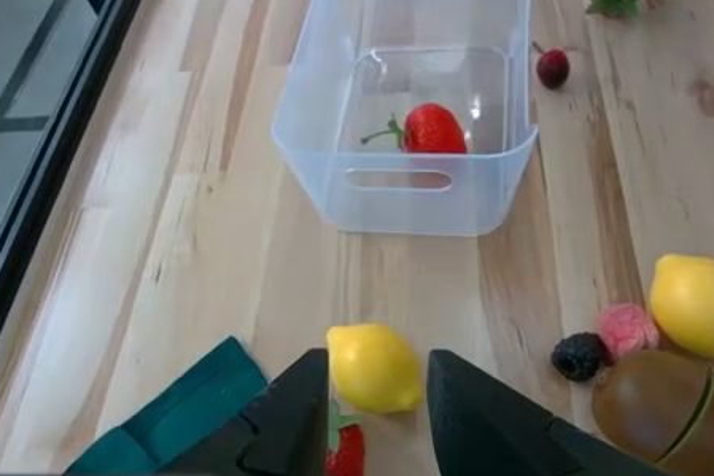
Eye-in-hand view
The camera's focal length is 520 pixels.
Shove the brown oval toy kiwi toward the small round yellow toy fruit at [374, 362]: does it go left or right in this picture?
Left.
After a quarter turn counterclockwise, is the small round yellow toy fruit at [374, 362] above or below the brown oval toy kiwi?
Below.
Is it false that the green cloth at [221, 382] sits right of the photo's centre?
Yes.
